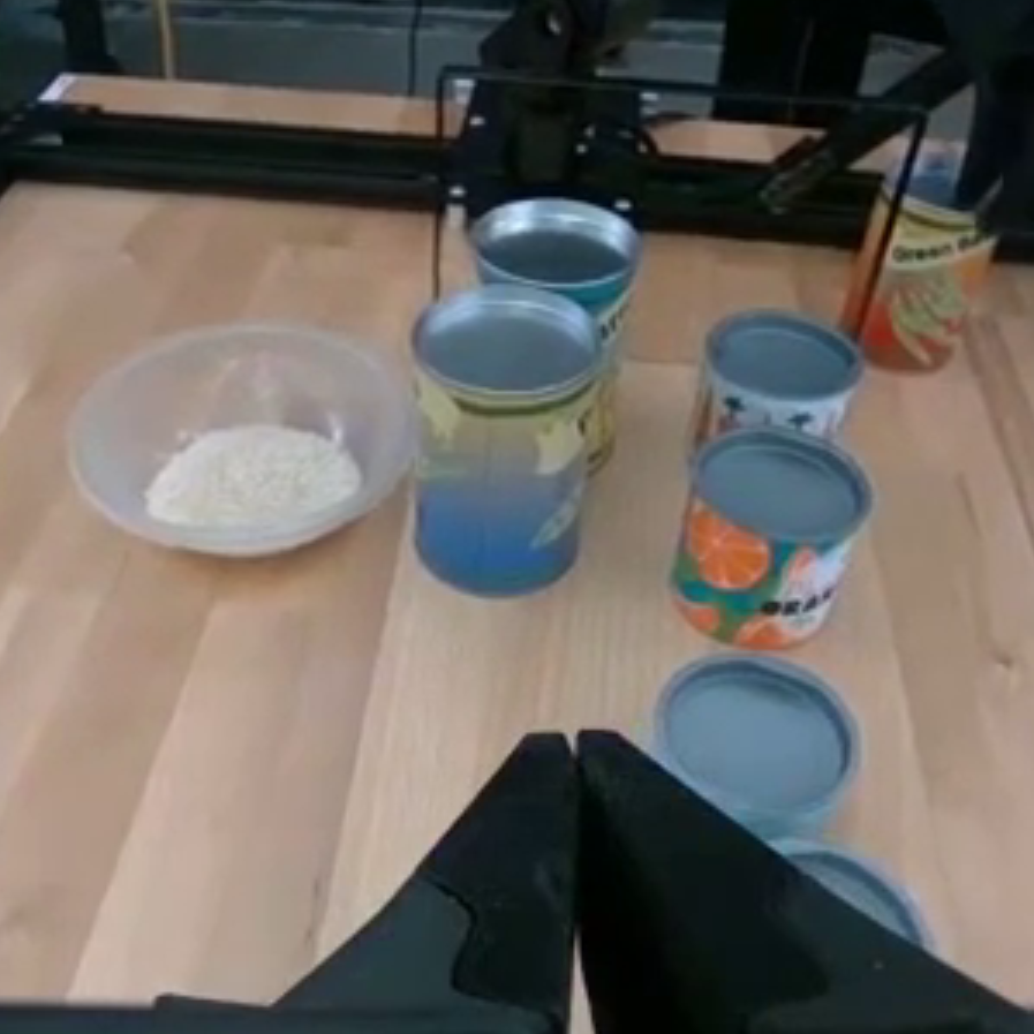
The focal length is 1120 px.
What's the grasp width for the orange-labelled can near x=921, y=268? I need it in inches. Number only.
2.7

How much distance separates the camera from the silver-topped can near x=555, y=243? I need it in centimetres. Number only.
44.6

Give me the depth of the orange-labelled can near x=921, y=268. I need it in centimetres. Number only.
59.0

